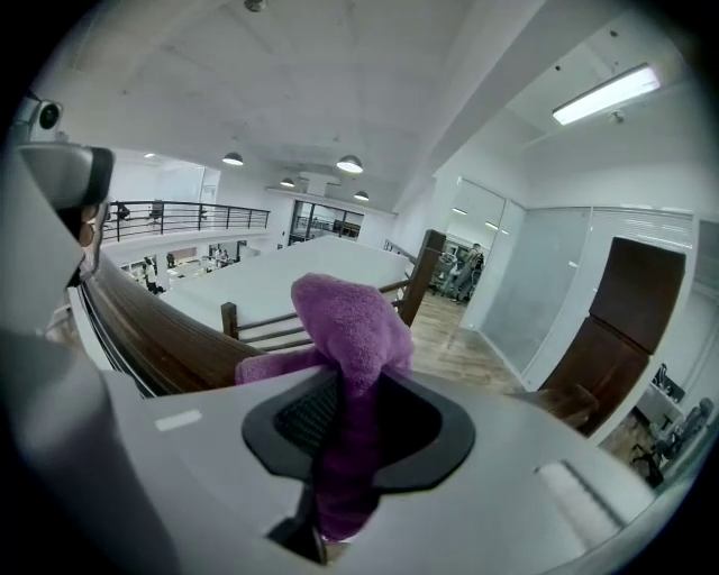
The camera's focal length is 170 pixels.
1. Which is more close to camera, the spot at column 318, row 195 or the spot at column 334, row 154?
It's the spot at column 334, row 154.
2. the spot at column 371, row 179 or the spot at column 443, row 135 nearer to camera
The spot at column 443, row 135, by the look of it.
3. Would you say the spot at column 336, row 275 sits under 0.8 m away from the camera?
no
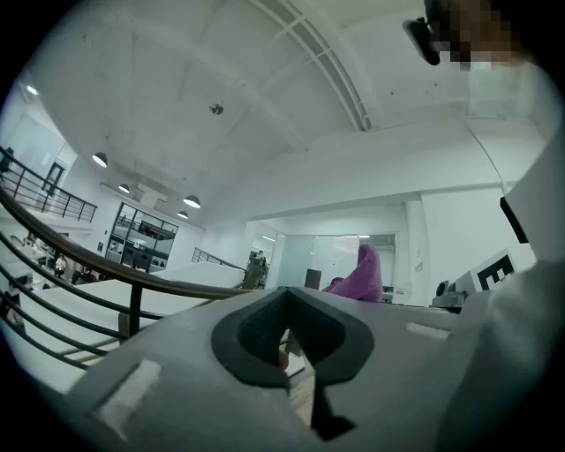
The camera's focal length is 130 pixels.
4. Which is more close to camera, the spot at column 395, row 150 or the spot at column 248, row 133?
It's the spot at column 395, row 150.
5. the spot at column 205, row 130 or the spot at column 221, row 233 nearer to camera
The spot at column 205, row 130, by the look of it.
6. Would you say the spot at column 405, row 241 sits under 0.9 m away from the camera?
no
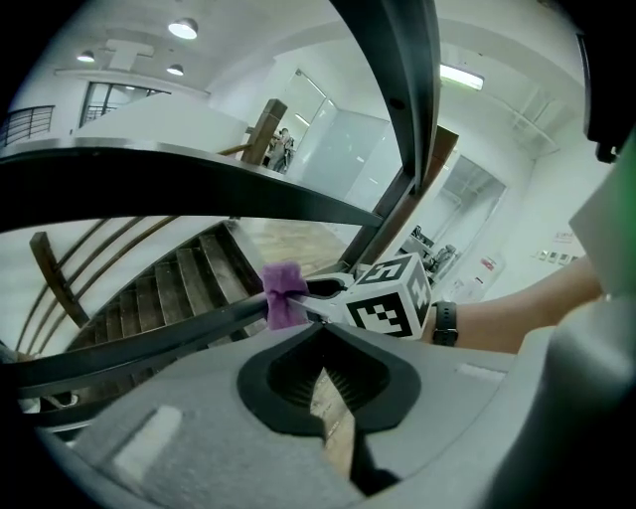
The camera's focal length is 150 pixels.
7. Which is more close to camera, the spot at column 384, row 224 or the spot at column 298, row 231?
It's the spot at column 384, row 224.
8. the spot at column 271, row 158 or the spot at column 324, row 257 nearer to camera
The spot at column 324, row 257, by the look of it.
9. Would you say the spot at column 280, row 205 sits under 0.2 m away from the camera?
yes
